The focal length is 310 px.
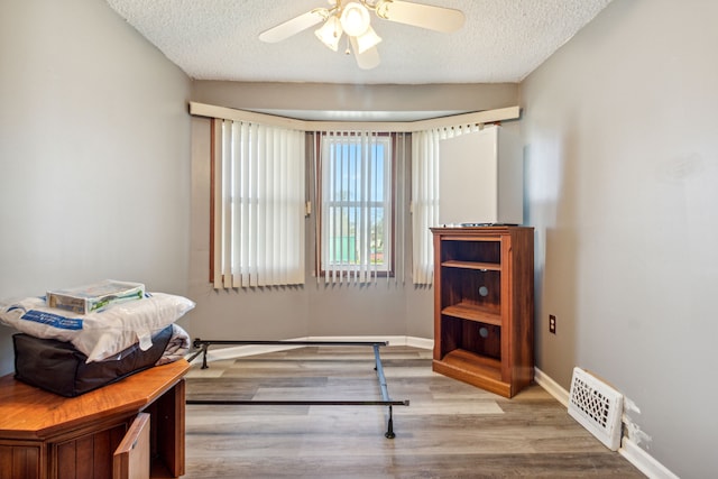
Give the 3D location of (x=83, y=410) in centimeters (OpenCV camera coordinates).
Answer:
(-82, 51, 93)

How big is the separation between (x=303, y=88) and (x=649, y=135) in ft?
7.29

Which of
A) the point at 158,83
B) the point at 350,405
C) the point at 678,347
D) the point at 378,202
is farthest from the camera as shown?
the point at 378,202

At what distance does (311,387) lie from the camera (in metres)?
2.06

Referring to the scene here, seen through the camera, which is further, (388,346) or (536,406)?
(388,346)

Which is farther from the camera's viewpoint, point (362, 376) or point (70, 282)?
point (362, 376)

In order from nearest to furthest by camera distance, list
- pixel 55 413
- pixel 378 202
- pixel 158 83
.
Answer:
pixel 55 413
pixel 158 83
pixel 378 202

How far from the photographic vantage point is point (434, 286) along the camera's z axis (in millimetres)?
2312

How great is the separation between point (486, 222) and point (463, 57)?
115 centimetres

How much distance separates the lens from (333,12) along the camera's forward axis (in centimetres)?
130

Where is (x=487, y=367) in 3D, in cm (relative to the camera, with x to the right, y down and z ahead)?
(89, 89, 215)

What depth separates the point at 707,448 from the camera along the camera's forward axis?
1151mm

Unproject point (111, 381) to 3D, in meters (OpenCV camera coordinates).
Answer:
(-0.87, 0.50, 1.09)

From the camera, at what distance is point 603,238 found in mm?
1646

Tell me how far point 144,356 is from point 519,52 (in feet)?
8.76

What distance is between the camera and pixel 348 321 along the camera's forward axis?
2836 millimetres

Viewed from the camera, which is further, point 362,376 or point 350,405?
point 362,376

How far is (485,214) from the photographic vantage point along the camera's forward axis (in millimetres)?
1991

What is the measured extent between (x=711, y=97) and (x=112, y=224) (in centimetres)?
276

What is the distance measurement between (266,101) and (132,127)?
3.31 ft

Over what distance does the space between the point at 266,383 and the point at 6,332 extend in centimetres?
135

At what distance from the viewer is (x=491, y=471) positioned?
4.46 feet

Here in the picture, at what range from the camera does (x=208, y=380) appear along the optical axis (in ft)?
7.13
